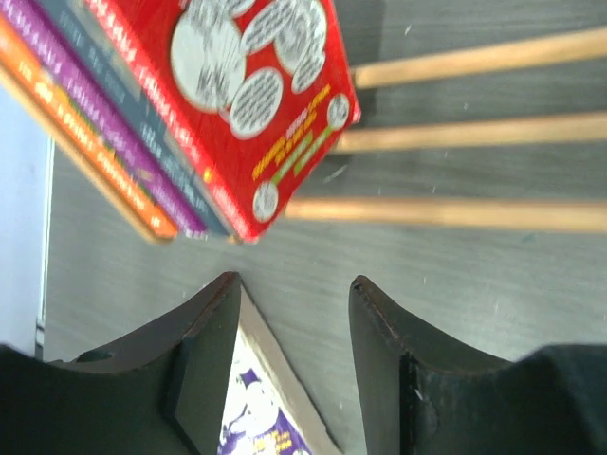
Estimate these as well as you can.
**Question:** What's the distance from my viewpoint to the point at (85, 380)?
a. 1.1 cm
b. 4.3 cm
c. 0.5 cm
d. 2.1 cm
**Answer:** b

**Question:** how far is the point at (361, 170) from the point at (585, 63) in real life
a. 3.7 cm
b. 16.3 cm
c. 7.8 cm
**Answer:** b

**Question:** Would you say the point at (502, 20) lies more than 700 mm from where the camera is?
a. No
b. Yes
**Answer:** a

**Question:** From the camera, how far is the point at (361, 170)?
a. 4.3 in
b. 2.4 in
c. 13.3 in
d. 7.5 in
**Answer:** c

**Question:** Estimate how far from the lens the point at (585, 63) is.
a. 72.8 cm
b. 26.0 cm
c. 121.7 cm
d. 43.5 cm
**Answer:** b

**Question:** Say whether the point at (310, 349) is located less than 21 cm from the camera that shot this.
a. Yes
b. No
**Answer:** b

